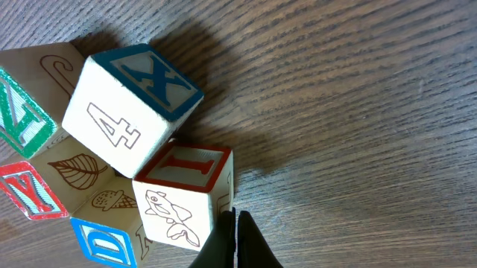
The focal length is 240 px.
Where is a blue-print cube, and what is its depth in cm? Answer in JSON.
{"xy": [115, 244], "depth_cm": 10.6}
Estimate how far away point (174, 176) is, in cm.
8.7
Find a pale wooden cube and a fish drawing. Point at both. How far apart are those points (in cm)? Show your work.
Pale wooden cube: pixel (182, 184), depth: about 8.3 cm
Fish drawing: pixel (165, 209), depth: about 8.8 cm
Offset across the image: about 1.3 cm
Depth offset = 8.8 - 8.3 = 0.5 cm
Total distance = sqrt(offset across the image^2 + depth offset^2) = sqrt(1.3^2 + 0.5^2) = 1.4 cm
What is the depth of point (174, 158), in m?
0.10
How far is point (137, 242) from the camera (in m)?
0.11
